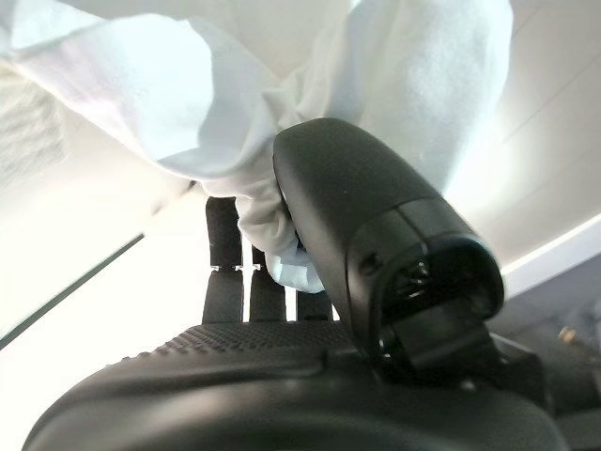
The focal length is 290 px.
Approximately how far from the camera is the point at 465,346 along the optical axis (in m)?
0.046

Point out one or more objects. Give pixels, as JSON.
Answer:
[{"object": "cloth", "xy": [281, 104]}]

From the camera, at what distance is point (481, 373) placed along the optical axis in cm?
4.7
